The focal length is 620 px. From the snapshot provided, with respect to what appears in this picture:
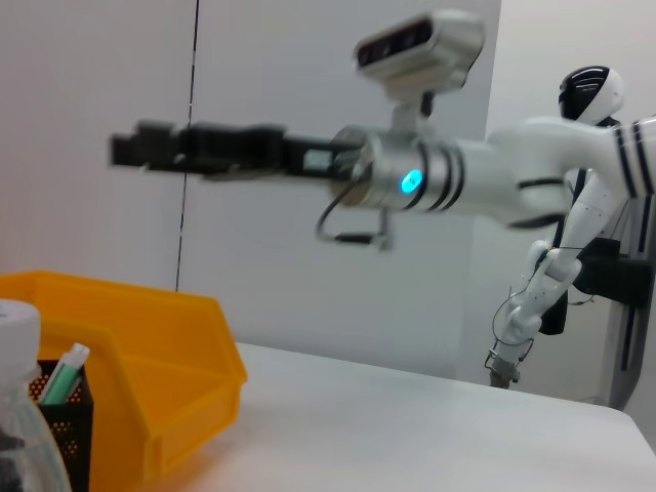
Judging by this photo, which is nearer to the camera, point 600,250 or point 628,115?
point 600,250

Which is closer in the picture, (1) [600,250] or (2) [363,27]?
(2) [363,27]

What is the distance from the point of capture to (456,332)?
0.813 metres

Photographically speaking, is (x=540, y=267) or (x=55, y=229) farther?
(x=540, y=267)

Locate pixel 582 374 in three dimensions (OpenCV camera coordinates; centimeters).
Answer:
(102.4, 49.3, 247.0)

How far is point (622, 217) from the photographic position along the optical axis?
79.27 inches

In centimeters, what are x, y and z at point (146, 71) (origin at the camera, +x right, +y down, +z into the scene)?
(-23.5, -23.9, 84.3)

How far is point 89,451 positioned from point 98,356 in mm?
101

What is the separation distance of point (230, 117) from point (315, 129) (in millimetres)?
121

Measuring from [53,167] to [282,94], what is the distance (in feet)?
1.046

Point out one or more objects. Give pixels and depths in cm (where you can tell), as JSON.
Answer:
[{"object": "glue stick", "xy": [65, 372], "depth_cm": 33.7}, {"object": "pen holder", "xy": [62, 436]}, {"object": "trash can", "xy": [155, 350], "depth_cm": 52.5}]

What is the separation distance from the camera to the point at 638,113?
2328mm

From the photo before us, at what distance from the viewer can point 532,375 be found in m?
2.512

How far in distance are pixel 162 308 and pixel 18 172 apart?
0.438 m

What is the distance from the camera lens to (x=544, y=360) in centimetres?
249.8

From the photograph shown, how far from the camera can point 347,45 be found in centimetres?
81.8

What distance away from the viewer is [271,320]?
86.4 cm

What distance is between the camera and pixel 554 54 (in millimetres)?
2370
